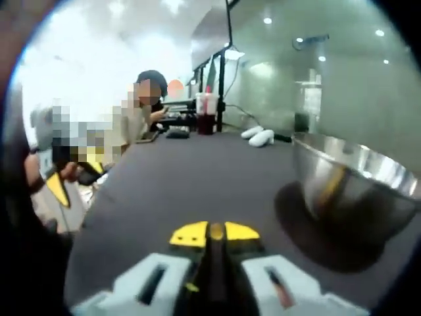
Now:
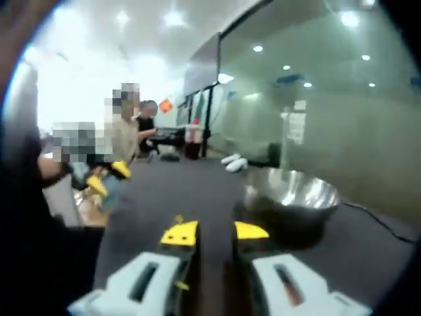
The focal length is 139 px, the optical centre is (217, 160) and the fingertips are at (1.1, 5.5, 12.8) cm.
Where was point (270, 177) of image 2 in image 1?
[331, 147]
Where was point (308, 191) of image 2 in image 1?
[377, 169]
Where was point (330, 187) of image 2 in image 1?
[404, 169]
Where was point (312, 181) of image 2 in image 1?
[380, 157]
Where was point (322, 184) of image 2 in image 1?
[393, 163]
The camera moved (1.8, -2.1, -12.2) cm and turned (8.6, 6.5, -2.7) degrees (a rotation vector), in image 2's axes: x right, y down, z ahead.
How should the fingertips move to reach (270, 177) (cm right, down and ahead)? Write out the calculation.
In image 1: (331, 147)
Lens distortion: too large to triangulate
Depth by eye: about 30.1 cm
Right of the camera: about 12.1 cm
Down from the camera: about 4.0 cm
Offset = (right, down, depth) - fingertips = (12.1, 4.0, 30.1) - (1.1, 5.5, 12.8) = (11.0, -1.5, 17.3) cm
Between the fingers? no
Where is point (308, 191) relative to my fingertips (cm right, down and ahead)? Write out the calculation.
In image 1: (377, 169)
Lens distortion: too large to triangulate
Depth by eye: about 25.5 cm
Right of the camera: about 20.3 cm
Down from the camera: about 6.9 cm
Offset = (right, down, depth) - fingertips = (20.3, 6.9, 25.5) - (1.1, 5.5, 12.8) = (19.2, 1.4, 12.7) cm
Between the fingers? no
